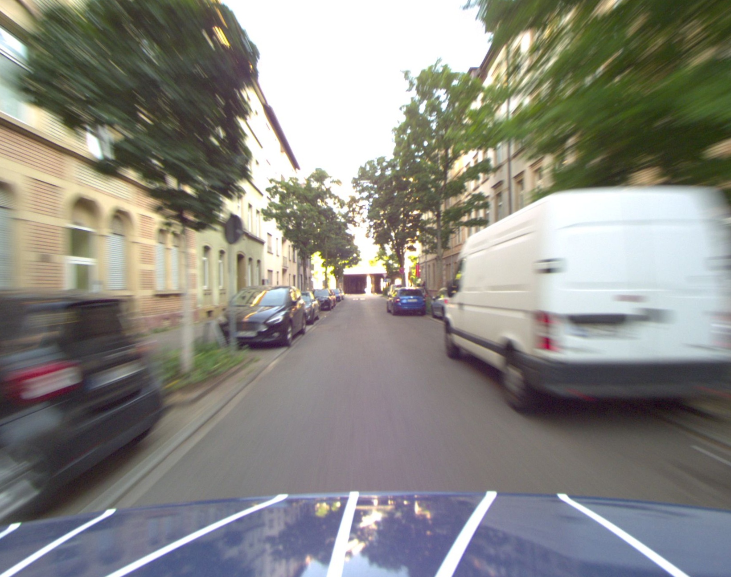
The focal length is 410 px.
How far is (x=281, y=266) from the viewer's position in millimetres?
34733

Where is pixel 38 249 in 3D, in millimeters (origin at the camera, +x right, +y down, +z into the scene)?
(-6821, -804, 8265)

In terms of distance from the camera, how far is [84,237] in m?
10.3

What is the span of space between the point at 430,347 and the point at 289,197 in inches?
565

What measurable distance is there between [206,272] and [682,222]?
1744 centimetres

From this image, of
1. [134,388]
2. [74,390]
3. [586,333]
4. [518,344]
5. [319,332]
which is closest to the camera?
[74,390]

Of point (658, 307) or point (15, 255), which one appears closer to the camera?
point (658, 307)

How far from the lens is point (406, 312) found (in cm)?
2067

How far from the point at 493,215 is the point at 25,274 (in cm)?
2275

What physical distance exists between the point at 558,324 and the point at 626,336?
0.63m

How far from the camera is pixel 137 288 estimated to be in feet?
39.2

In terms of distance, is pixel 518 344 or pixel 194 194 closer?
pixel 518 344

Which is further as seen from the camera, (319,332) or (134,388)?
(319,332)

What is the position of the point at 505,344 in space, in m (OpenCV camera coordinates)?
(1.66, 0.67, 4.88)

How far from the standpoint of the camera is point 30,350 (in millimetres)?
2639

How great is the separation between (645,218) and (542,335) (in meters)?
1.50

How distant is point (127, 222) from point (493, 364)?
1099cm

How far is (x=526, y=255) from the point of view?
14.8 ft

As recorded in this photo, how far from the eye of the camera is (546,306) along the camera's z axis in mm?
3979

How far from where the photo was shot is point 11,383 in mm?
2497

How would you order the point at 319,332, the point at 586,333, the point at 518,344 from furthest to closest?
1. the point at 319,332
2. the point at 518,344
3. the point at 586,333

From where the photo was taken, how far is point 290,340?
35.5 ft

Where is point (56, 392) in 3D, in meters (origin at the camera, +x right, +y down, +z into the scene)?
(-2.09, 0.71, 2.69)
